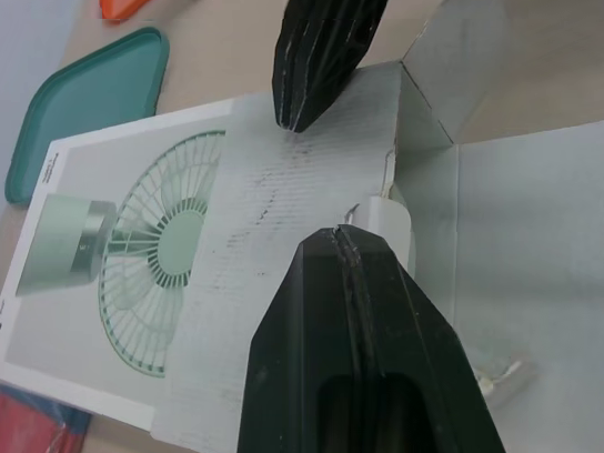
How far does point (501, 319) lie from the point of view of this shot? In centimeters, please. 18.2
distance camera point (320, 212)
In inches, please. 5.8
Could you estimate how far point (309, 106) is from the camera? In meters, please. 0.156
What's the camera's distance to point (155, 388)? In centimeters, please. 16.2
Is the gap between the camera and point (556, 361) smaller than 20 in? yes
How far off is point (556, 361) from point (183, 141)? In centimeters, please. 18.3
